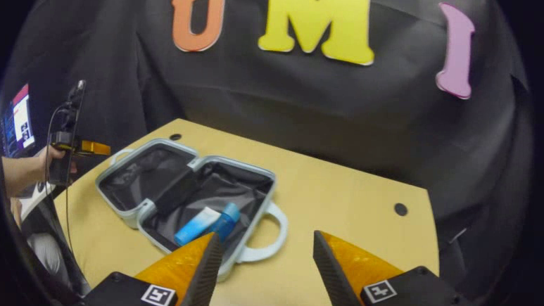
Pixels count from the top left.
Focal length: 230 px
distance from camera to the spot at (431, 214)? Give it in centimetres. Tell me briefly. The spot at (431, 214) appears at a camera distance of 48.3 centimetres.
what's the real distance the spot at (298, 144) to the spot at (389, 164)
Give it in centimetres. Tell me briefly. Between the spot at (298, 144) and the spot at (389, 164), the distance is 30.6 centimetres.
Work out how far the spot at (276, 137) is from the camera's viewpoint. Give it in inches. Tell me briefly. The distance from the camera to the spot at (276, 137) is 30.0 inches.
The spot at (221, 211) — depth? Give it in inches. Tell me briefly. The range from the camera to the spot at (221, 211) is 18.5 inches.
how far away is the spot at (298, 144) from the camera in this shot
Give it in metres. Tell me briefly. The spot at (298, 144) sits 0.737 metres from the camera.
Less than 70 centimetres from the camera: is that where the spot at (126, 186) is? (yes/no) Yes
